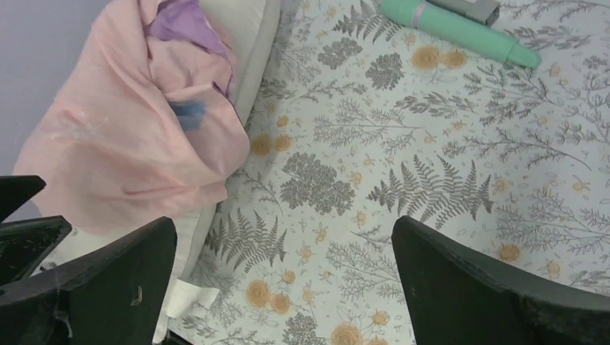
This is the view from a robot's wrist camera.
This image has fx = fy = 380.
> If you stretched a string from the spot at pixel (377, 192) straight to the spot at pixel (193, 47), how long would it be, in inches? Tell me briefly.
12.3 in
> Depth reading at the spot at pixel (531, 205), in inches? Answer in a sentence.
That's 18.2 in.
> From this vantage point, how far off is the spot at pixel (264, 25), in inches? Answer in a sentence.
The camera is 22.8 in from the spot at pixel (264, 25).
